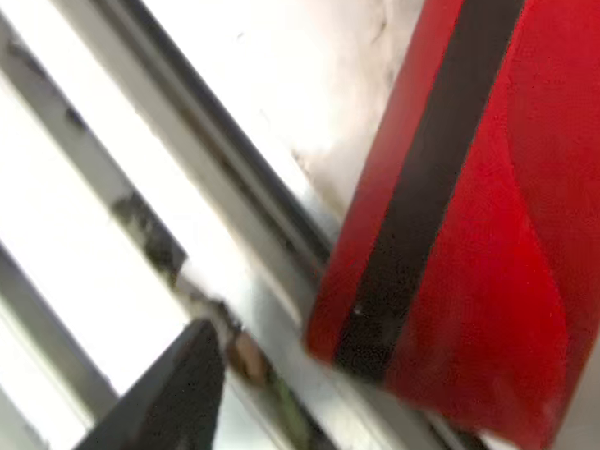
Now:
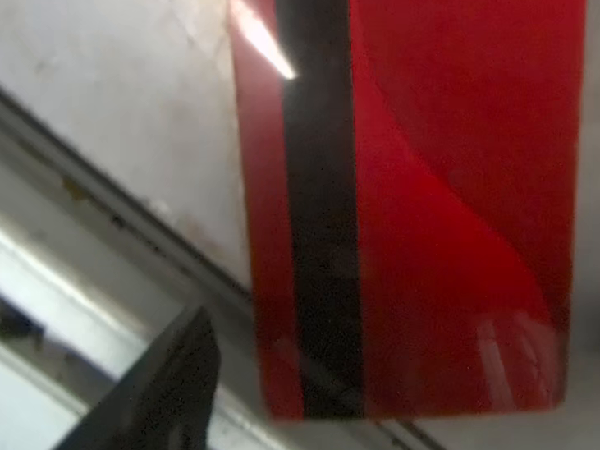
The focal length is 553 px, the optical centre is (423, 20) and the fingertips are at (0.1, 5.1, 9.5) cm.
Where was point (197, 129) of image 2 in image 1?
[346, 101]
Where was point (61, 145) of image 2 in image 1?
[222, 120]
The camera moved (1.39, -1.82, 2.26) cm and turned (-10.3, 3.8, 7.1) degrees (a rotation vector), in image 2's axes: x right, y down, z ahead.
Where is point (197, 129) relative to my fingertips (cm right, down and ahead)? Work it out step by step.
Same point in image 1: (346, 101)
Lens distortion: small
With the camera's turn undone = (346, 101) rotated by (10.3, -3.8, -7.1) degrees = (314, 13)
Shift in x = 314 - 197 = 117 px
Pixels from centre = 314 - 423 = -109 px
Depth = (focal length × move right - pixels from centre × move ahead) / shift = (553 × 1.39 - (-109) × 2.26) / 117 = (768.67 - (-246.34)) / 117 = 1015.01 / 117 = 8.7 cm
Right of the camera = (x - centre x) × depth / focal length = (197 - 423) × 8.7 / 553 = -3.6 cm
Down from the camera = (y - centre y) × depth / focal length = (129 - 20) × 8.7 / 553 = 1.7 cm
From the fingertips = (right, down, depth) - fingertips = (-3.6, 1.7, 8.7) - (0.1, 5.1, 9.5) = (-3.7, -3.4, -0.8) cm
If I closed now, would that point be between the fingertips? no
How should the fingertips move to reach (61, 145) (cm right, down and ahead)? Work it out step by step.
Same point in image 1: (222, 120)
Lens distortion: small
With the camera's turn undone = (222, 120) rotated by (10.3, -3.8, -7.1) degrees = (192, 47)
Shift in x = 192 - 61 = 131 px
Pixels from centre = 192 - 423 = -231 px
Depth = (focal length × move right - pixels from centre × move ahead) / shift = (553 × 1.39 - (-231) × 2.26) / 131 = (768.67 - (-522.06)) / 131 = 1290.73 / 131 = 9.9 cm
Right of the camera = (x - centre x) × depth / focal length = (61 - 423) × 9.9 / 553 = -6.5 cm
Down from the camera = (y - centre y) × depth / focal length = (145 - 20) × 9.9 / 553 = 2.2 cm
From the fingertips = (right, down, depth) - fingertips = (-6.5, 2.2, 9.9) - (0.1, 5.1, 9.5) = (-6.6, -2.9, 0.4) cm
If I closed now, would that point be between the fingertips? no
